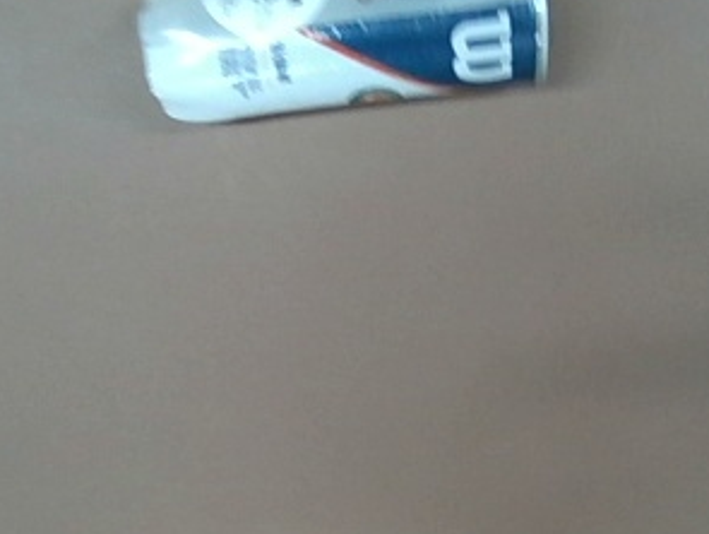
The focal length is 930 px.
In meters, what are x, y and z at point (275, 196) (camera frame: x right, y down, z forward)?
(-0.048, -0.042, 0.579)

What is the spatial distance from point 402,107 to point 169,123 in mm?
140

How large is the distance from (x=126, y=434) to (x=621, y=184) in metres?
0.35

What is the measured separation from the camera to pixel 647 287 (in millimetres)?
572

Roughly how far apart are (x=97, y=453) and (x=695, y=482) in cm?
39.4

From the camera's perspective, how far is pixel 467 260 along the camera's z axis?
1.893 ft

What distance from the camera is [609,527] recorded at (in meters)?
0.60

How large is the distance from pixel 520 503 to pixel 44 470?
0.32 metres

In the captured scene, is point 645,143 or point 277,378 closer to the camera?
point 645,143

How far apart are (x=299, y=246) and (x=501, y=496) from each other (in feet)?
0.69

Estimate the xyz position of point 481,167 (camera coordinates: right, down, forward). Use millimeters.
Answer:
(77, -59, 568)

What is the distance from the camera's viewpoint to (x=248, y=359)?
596 millimetres

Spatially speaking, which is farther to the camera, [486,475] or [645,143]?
[486,475]

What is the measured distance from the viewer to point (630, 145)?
0.56 meters

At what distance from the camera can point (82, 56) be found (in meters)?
0.57

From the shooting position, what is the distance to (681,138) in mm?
557

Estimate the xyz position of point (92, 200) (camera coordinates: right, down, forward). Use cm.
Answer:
(-16.0, -3.9, 58.7)

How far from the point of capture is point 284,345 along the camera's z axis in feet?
1.95

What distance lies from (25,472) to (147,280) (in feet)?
0.52

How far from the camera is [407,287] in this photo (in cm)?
58.2
